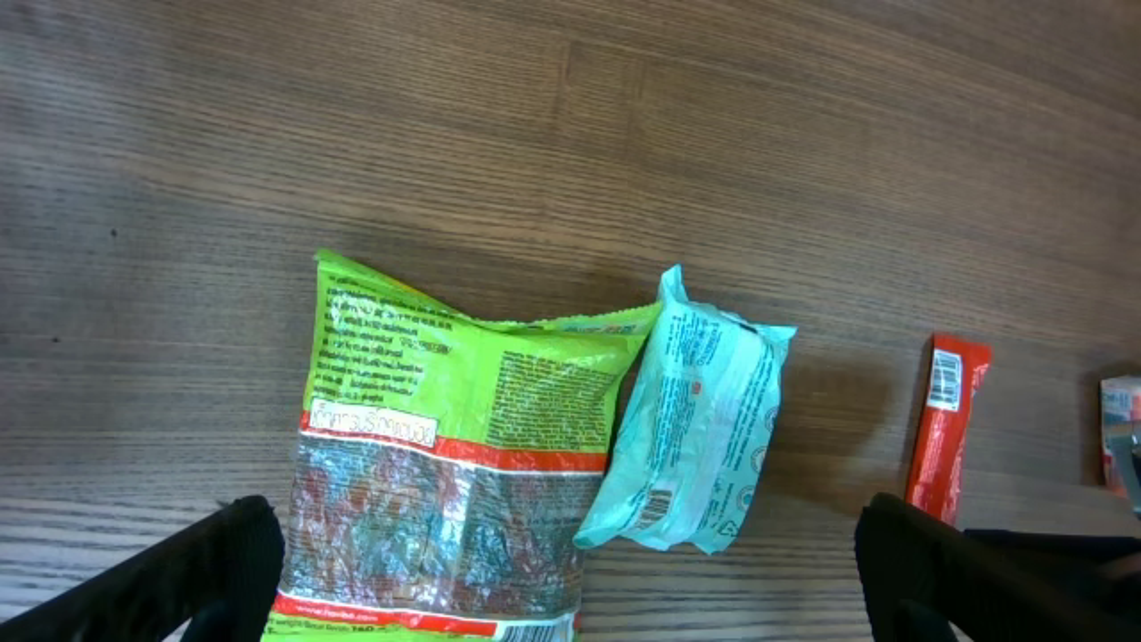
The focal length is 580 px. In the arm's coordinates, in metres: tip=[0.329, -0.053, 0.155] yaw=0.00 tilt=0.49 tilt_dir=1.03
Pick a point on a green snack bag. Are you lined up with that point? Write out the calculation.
Green snack bag: pixel (457, 409)
Going straight down, the gripper lands at: (476, 394)
Error right in the image ≈ -0.008 m
Error up in the image ≈ -0.006 m
Image right, in the arm's axes = (cos(yaw), sin(yaw)) = (cos(0.00), sin(0.00)) = (1.000, 0.000)
Image up, in the arm's axes = (-sin(yaw), cos(yaw)) = (0.000, 1.000)
Move = error right * image right + error up * image up = -0.008 * (1.000, 0.000) + (-0.006) * (0.000, 1.000) = (-0.008, -0.006) m
Goal = tip + move = (0.329, -0.053) + (-0.008, -0.006) = (0.321, -0.059) m
Length of the move = sqrt((-0.008)^2 + (-0.006)^2) = 0.010 m
Lined up (within 0.02 m)? 0.010 < 0.02, so yes
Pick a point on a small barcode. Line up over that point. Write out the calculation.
Small barcode: pixel (945, 393)
Going straight down, the gripper lands at: (476, 394)
Error right in the image ≈ 0.269 m
Error up in the image ≈ -0.013 m
Image right, in the arm's axes = (cos(yaw), sin(yaw)) = (cos(0.00), sin(0.00)) = (1.000, 0.000)
Image up, in the arm's axes = (-sin(yaw), cos(yaw)) = (0.000, 1.000)
Move = error right * image right + error up * image up = 0.269 * (1.000, 0.000) + (-0.013) * (0.000, 1.000) = (0.269, -0.013) m
Goal = tip + move = (0.329, -0.053) + (0.269, -0.013) = (0.598, -0.066) m
Length of the move = sqrt(0.269^2 + (-0.013)^2) = 0.269 m
Lined up before the move (within 0.02 m)? 0.269 >= 0.02, so no
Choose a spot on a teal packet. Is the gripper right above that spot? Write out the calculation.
Teal packet: pixel (696, 434)
Going straight down, the gripper lands at: (476, 394)
Error right in the image ≈ 0.093 m
Error up in the image ≈ -0.019 m
Image right, in the arm's axes = (cos(yaw), sin(yaw)) = (cos(0.00), sin(0.00)) = (1.000, 0.000)
Image up, in the arm's axes = (-sin(yaw), cos(yaw)) = (0.000, 1.000)
Move = error right * image right + error up * image up = 0.093 * (1.000, 0.000) + (-0.019) * (0.000, 1.000) = (0.093, -0.019) m
Goal = tip + move = (0.329, -0.053) + (0.093, -0.019) = (0.422, -0.072) m
Length of the move = sqrt(0.093^2 + (-0.019)^2) = 0.095 m
Lined up (within 0.02 m)? 0.095 >= 0.02, so no
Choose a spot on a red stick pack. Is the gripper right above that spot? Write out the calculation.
Red stick pack: pixel (960, 359)
Going straight down, the gripper lands at: (476, 394)
Error right in the image ≈ 0.280 m
Error up in the image ≈ 0.007 m
Image right, in the arm's axes = (cos(yaw), sin(yaw)) = (cos(0.00), sin(0.00)) = (1.000, 0.000)
Image up, in the arm's axes = (-sin(yaw), cos(yaw)) = (0.000, 1.000)
Move = error right * image right + error up * image up = 0.280 * (1.000, 0.000) + 0.007 * (0.000, 1.000) = (0.280, 0.007) m
Goal = tip + move = (0.329, -0.053) + (0.280, 0.007) = (0.609, -0.046) m
Length of the move = sqrt(0.280^2 + 0.007^2) = 0.280 m
Lined up (within 0.02 m)? 0.280 >= 0.02, so no
